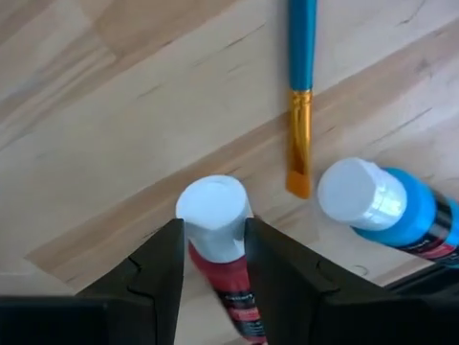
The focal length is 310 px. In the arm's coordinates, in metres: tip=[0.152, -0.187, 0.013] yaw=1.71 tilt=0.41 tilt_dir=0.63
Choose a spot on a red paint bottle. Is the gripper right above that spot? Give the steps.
Red paint bottle: pixel (219, 249)
Where the gripper would land: (216, 229)
Offset right in the picture ~ 0.000 m
Offset up in the picture ~ -0.005 m
Picture right, in the arm's axes = (cos(yaw), sin(yaw)) = (cos(1.71), sin(1.71)) = (-0.139, 0.990)
Picture up, in the arm's axes = (-sin(yaw), cos(yaw)) = (-0.990, -0.139)
Move = offset right * picture right + offset up * picture up = 0.000 * (-0.139, 0.990) + (-0.005) * (-0.990, -0.139) = (0.005, 0.001) m
New position = tip + move = (0.152, -0.187) + (0.005, 0.001) = (0.157, -0.186) m
Length of the move = sqrt(0.005**2 + 0.001**2) = 0.005 m
Lined up (within 0.02 m)? 0.005 < 0.02, so yes
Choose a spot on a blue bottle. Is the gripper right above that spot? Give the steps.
Blue bottle: pixel (401, 216)
Where the gripper would land: (216, 229)
Offset right in the picture ~ 0.077 m
Offset up in the picture ~ -0.007 m (measured parallel to the ground, though from here the point appears above the landing spot)
Picture right, in the arm's axes = (cos(yaw), sin(yaw)) = (cos(1.71), sin(1.71)) = (-0.139, 0.990)
Picture up, in the arm's axes = (-sin(yaw), cos(yaw)) = (-0.990, -0.139)
Move = offset right * picture right + offset up * picture up = 0.077 * (-0.139, 0.990) + (-0.007) * (-0.990, -0.139) = (-0.004, 0.077) m
New position = tip + move = (0.152, -0.187) + (-0.004, 0.077) = (0.148, -0.110) m
Length of the move = sqrt((-0.004)**2 + 0.077**2) = 0.077 m
Lined up (within 0.02 m)? 0.077 >= 0.02, so no
